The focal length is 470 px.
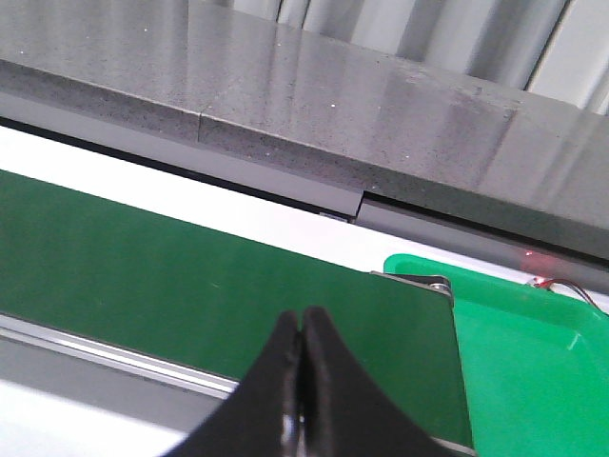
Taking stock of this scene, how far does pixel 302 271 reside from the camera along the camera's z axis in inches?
16.01

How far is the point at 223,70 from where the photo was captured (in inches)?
28.32

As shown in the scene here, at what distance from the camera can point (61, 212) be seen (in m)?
0.402

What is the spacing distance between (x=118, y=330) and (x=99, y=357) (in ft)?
0.064

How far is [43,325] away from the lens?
30.6 centimetres

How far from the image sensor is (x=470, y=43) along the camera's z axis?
1.042 m

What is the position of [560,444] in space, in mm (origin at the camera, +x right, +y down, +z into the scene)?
(221, 193, 402)

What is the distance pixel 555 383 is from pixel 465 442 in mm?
215

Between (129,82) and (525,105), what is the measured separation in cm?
77.4

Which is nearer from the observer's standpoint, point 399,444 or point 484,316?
point 399,444

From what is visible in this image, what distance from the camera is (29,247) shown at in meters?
0.361

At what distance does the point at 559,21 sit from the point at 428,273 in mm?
792

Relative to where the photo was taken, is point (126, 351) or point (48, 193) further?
point (48, 193)

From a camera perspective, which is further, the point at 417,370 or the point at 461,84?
the point at 461,84

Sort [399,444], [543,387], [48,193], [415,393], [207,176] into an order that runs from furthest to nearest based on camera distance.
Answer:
[207,176] > [543,387] > [48,193] > [415,393] > [399,444]

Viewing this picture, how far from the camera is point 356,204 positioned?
610mm

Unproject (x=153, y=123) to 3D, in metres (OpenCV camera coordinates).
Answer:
(-0.183, -0.117, 0.585)

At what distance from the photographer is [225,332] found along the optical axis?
334 mm

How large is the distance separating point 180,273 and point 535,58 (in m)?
1.003

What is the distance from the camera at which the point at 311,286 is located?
395 mm

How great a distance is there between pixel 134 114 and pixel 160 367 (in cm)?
37.5

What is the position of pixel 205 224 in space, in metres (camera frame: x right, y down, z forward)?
(-0.112, 0.008, 0.546)

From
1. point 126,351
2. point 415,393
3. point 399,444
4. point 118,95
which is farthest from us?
point 118,95
